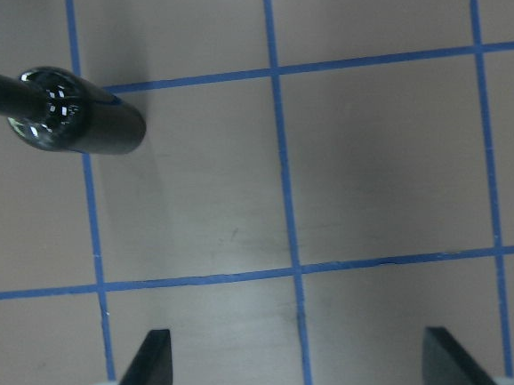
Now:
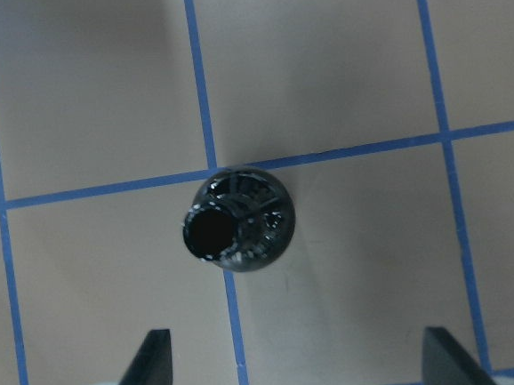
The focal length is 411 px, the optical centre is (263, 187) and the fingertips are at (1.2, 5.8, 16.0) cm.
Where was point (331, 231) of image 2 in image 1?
[176, 147]
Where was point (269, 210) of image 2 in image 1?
[66, 102]
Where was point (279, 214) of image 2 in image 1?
[77, 108]
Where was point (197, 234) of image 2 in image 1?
out of view
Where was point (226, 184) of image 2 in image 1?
[35, 76]
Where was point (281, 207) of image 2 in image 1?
[81, 103]
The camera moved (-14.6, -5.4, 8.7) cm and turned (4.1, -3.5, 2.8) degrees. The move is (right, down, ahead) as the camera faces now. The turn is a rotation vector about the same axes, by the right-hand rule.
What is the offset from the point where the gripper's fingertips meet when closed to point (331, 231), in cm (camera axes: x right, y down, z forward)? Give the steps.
Same point in image 1: (176, 147)
Lens distortion: small
With the camera's turn undone = (176, 147) rotated by (-4.1, 3.5, -2.8) degrees = (201, 180)
Disparity in x = 201 - 331 = -130 px
Pixels from centre = 201 - 263 = -62 px
Depth = (focal length * move right - pixels from centre * move ahead) / disparity = (411 * (-14.6) - (-62) * 8.7) / (-130) = (-6000.6 - (-539.4)) / (-130) = -5461.2 / (-130) = 42.0 cm
Right of the camera = (x - centre x) * depth / focal length = (331 - 263) * 42.0 / 411 = 6.9 cm
Down from the camera = (y - centre y) * depth / focal length = (231 - 187) * 42.0 / 411 = 4.5 cm
Offset = (right, down, depth) - fingertips = (6.9, 4.5, 42.0) - (1.2, 5.8, 16.0) = (5.7, -1.3, 26.0) cm
Between the fingers? no
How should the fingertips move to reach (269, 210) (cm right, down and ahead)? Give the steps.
Same point in image 1: (66, 102)
Lens distortion: small
With the camera's turn undone = (66, 102) rotated by (-4.1, 3.5, -2.8) degrees = (95, 143)
Disparity in x = 95 - 269 = -174 px
Pixels from centre = 95 - 263 = -168 px
Depth = (focal length * move right - pixels from centre * move ahead) / disparity = (411 * (-14.6) - (-168) * 8.7) / (-174) = (-6000.6 - (-1461.6)) / (-174) = -4539 / (-174) = 26.1 cm
Right of the camera = (x - centre x) * depth / focal length = (269 - 263) * 26.1 / 411 = 0.4 cm
Down from the camera = (y - centre y) * depth / focal length = (210 - 187) * 26.1 / 411 = 1.5 cm
Offset = (right, down, depth) - fingertips = (0.4, 1.5, 26.1) - (1.2, 5.8, 16.0) = (-0.8, -4.3, 10.1) cm
Between the fingers? no
